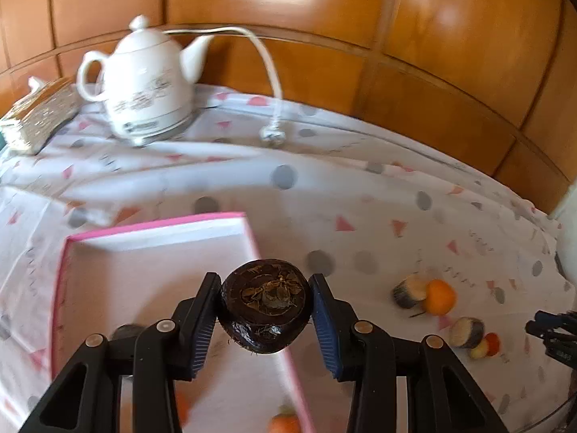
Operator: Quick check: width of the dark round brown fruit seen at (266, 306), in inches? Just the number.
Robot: 1.5
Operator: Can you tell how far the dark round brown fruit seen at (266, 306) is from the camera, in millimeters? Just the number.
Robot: 97
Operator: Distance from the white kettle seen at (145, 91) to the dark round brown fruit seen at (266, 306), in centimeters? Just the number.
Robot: 32.0
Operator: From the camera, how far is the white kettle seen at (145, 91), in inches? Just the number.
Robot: 11.0
